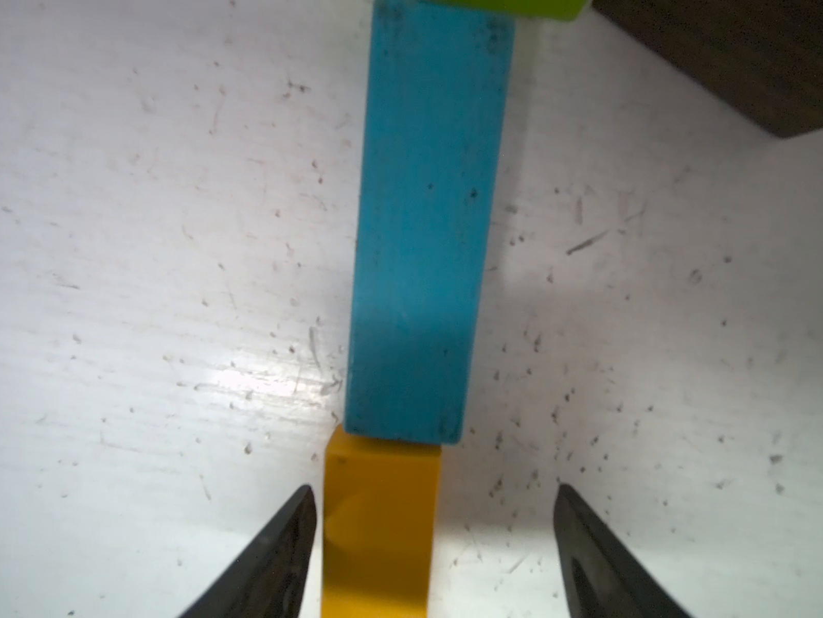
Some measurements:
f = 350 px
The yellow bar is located 1.7 cm from the end effector's fingertips.
